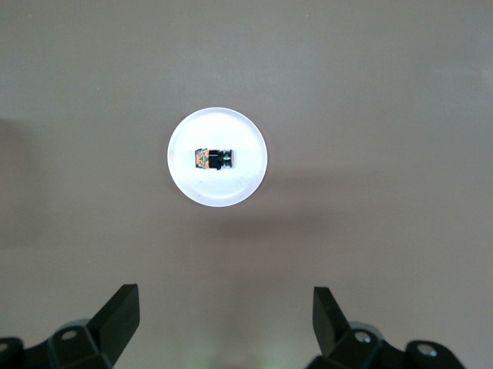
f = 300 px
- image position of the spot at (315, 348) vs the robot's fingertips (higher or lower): Lower.
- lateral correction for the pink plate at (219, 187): Left.
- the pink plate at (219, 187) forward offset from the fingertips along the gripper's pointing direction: 42.2 centimetres.
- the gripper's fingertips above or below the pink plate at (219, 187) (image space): Below.
